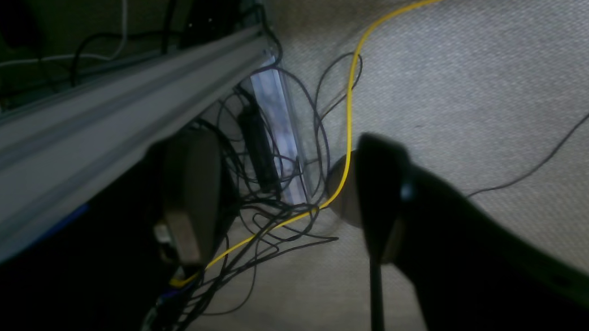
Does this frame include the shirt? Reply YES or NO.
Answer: NO
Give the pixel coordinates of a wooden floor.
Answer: This image doesn't seem to have a wooden floor in it.
